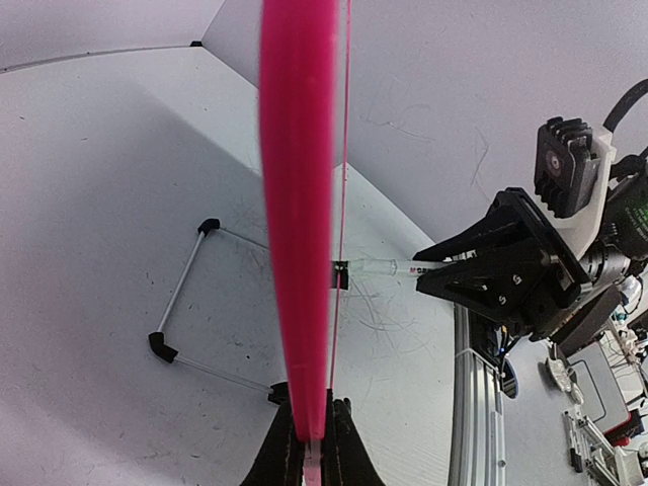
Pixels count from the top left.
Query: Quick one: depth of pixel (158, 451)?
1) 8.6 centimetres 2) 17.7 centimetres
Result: 2)
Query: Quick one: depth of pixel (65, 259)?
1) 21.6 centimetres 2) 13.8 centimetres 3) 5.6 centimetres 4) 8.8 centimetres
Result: 1)
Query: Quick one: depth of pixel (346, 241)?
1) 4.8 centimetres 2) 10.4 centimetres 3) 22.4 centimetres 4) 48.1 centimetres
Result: 4)
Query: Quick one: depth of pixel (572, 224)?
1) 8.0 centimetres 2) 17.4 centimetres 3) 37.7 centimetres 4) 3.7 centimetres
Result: 2)
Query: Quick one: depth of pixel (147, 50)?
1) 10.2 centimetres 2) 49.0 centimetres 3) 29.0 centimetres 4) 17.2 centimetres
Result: 2)
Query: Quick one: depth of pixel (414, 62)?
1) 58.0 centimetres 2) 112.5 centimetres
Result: 1)
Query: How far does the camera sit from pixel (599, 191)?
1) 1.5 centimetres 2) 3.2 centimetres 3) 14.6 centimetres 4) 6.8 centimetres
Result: 3)
